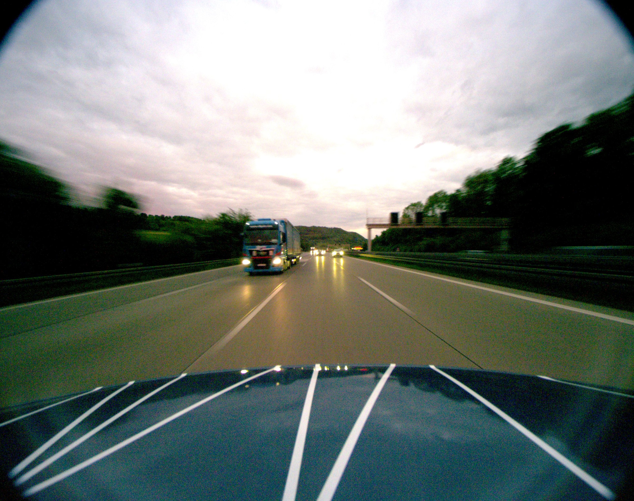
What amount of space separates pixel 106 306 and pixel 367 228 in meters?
35.7

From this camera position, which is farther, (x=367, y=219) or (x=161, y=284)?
(x=367, y=219)

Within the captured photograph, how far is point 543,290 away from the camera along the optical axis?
7460 millimetres

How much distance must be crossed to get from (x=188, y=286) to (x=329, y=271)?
9.24m

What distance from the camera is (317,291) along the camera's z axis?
8.87m

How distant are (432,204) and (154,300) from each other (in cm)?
8003

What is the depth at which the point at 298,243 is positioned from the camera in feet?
86.1

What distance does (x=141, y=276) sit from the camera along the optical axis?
42.7ft

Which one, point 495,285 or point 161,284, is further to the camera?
point 161,284

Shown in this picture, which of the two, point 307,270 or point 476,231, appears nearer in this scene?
point 307,270

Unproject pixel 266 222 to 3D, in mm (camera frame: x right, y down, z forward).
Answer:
(-3432, -2026, 14779)

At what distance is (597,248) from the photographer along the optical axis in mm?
26319

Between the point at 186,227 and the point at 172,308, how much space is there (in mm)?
23719

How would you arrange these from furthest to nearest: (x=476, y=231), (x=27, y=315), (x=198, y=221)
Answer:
1. (x=476, y=231)
2. (x=198, y=221)
3. (x=27, y=315)

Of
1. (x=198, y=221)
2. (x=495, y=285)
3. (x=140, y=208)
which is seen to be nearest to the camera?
(x=495, y=285)

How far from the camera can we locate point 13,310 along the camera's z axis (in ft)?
23.2

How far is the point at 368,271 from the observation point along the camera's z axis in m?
15.8

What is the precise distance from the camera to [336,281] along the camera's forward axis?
439 inches

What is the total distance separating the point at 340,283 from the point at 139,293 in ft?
28.5

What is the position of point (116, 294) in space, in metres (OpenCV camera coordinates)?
(-8.46, 1.73, 9.34)

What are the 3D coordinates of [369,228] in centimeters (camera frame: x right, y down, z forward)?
(878, -418, 3818)

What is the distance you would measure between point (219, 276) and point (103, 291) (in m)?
6.14

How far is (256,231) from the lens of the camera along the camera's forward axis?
1441 centimetres
